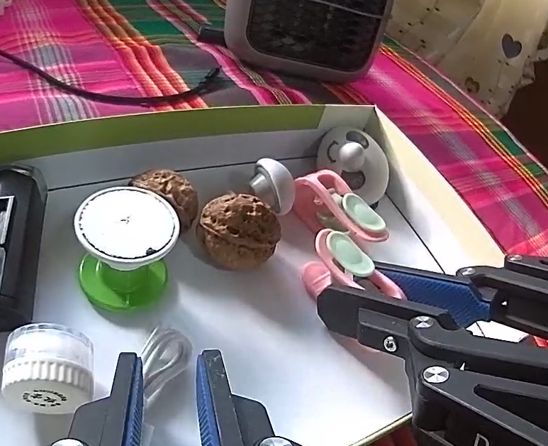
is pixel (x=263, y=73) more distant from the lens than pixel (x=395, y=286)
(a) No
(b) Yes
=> (b) Yes
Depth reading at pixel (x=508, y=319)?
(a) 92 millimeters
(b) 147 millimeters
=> (b) 147 millimeters
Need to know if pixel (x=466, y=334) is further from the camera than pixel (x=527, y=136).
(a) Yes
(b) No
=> (b) No
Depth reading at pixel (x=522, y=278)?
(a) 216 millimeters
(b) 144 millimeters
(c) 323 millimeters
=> (b) 144 millimeters
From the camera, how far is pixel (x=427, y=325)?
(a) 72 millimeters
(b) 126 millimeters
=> (b) 126 millimeters
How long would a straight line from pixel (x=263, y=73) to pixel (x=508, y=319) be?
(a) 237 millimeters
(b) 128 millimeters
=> (a) 237 millimeters
